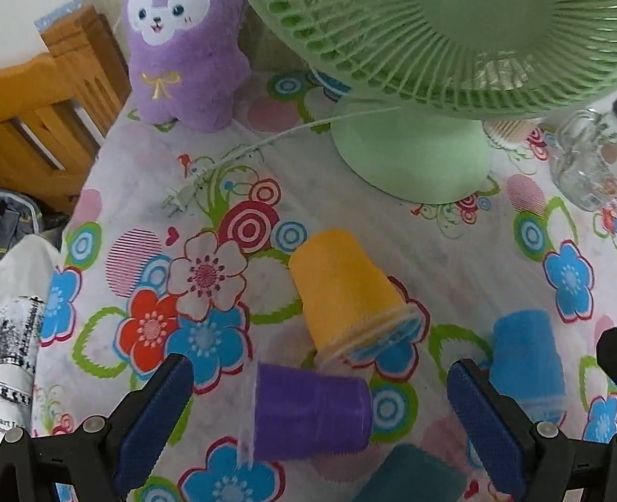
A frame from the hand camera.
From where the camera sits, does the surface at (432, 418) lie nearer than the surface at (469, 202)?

Yes

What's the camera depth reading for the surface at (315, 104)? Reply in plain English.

Looking through the camera, the surface at (315, 104) is about 0.337 m away.

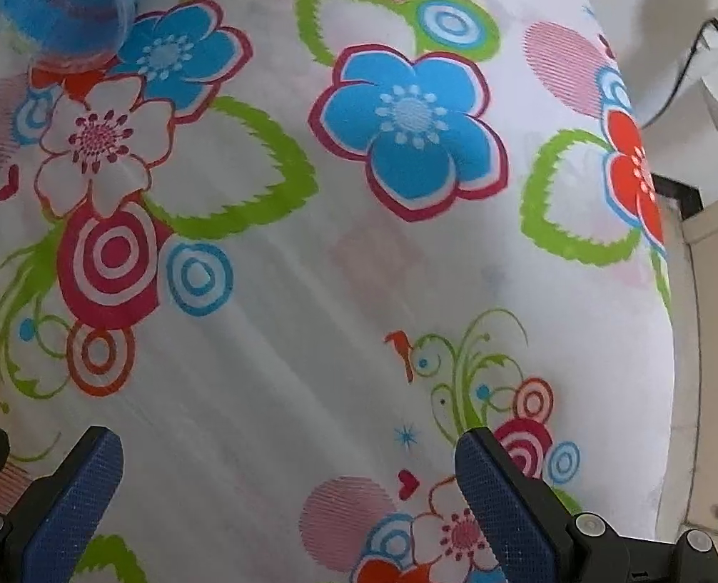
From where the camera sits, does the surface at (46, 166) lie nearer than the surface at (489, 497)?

No

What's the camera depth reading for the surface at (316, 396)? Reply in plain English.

Looking through the camera, the surface at (316, 396) is about 0.144 m away.

